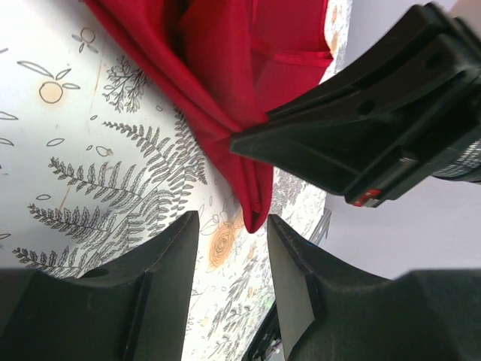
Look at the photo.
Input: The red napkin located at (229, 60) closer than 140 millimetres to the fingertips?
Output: yes
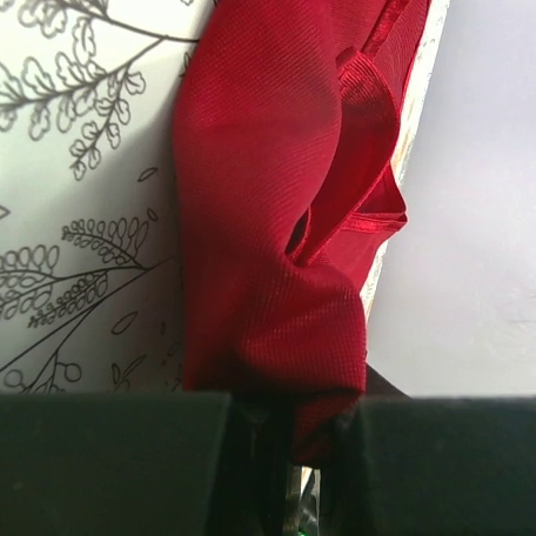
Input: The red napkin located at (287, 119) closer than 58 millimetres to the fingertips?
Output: no
